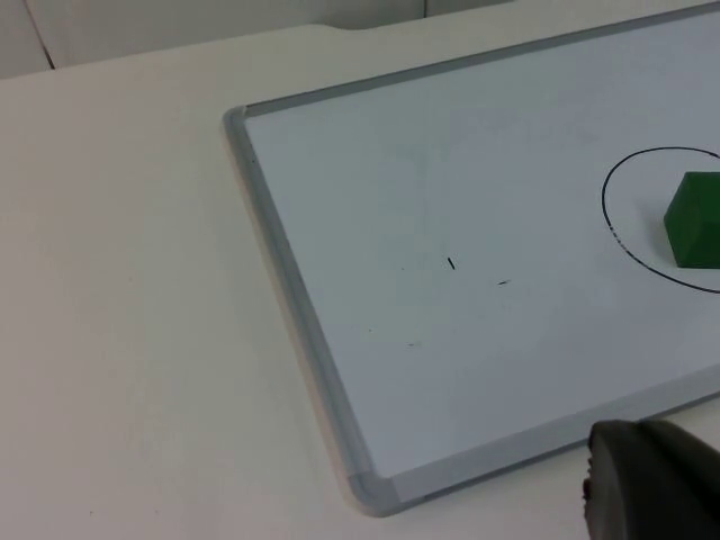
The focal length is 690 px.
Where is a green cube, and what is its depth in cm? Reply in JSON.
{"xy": [693, 213], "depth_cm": 46.6}
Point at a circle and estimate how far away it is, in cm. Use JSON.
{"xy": [691, 278], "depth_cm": 48.8}
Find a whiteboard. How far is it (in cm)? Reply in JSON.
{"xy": [441, 205], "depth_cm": 53.7}
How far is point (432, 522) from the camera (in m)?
0.381
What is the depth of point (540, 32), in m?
0.709
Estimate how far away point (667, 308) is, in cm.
47.1
